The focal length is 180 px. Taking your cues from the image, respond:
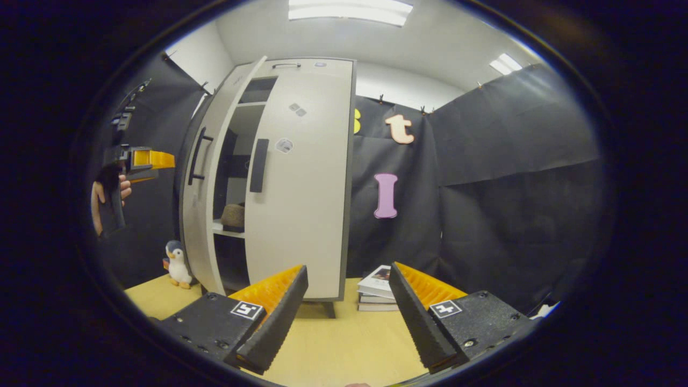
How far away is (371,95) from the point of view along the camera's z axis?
3.787 ft

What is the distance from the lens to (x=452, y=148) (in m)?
0.967

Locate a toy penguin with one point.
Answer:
(176, 264)

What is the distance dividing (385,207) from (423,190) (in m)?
0.299

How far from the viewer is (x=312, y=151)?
441 mm

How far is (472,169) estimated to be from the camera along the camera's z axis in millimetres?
827

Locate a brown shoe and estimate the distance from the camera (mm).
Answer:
[234, 217], 405 mm

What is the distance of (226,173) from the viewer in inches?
25.32

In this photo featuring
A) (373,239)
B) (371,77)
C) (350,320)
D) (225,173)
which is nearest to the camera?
(350,320)

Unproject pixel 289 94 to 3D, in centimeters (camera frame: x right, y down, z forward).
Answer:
(-17.7, -37.5, 43.2)

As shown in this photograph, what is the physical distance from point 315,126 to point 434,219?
3.300 ft

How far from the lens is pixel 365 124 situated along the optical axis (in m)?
1.105

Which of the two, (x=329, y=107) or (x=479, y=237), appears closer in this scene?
(x=329, y=107)

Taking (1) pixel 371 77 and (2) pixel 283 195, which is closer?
(2) pixel 283 195

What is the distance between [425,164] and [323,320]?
3.858ft

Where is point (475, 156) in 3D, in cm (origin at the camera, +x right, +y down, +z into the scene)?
(79.2, -29.0, 79.5)

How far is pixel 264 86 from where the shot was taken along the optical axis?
49.9cm

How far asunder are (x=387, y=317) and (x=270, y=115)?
80.3cm

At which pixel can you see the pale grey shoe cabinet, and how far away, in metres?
(301, 177), 0.430 metres

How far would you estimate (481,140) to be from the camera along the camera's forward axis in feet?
2.411
